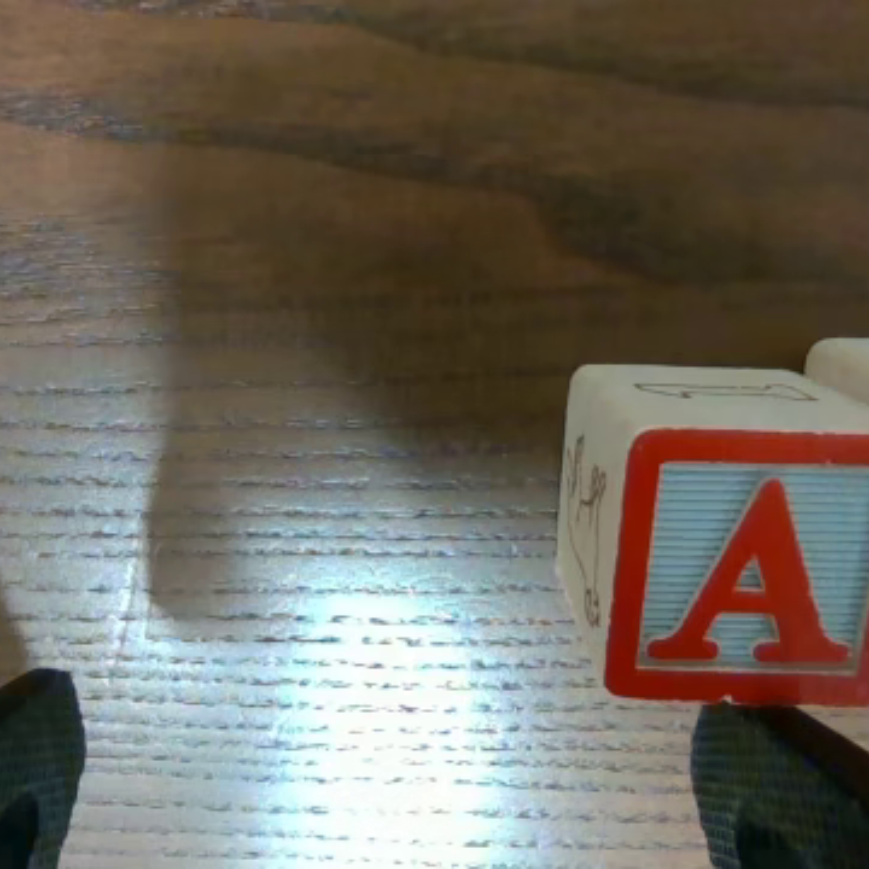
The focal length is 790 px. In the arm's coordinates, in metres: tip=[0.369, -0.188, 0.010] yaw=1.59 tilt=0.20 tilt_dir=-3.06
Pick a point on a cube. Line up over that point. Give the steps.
Cube: pixel (747, 483)
Where the gripper would land: (375, 632)
Offset right in the image ≈ 0.036 m
Offset up in the image ≈ 0.034 m
Image right, in the arm's axes = (cos(yaw), sin(yaw)) = (cos(1.59), sin(1.59)) = (-0.019, 1.000)
Image up, in the arm's axes = (-sin(yaw), cos(yaw)) = (-1.000, -0.019)
Move = offset right × image right + offset up × image up = 0.036 × (-0.019, 1.000) + 0.034 × (-1.000, -0.019) = (-0.035, 0.035) m
New position = tip + move = (0.369, -0.188) + (-0.035, 0.035) = (0.334, -0.153) m
Distance to move = √((-0.035)² + 0.035²) = 0.049 m
Lined up before the move (within 0.02 m)? 0.049 ≥ 0.02, so no
